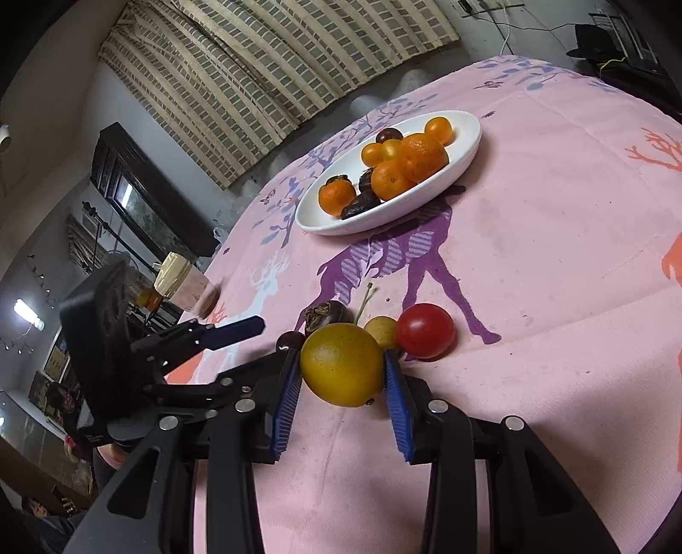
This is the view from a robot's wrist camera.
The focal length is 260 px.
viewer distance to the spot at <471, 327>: 13.2 centimetres.
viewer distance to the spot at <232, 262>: 51.0 centimetres.
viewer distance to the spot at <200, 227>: 158.7 centimetres.
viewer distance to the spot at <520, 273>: 12.9 centimetres.
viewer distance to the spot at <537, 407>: 8.2 centimetres.
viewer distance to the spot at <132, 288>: 222.4 centimetres.
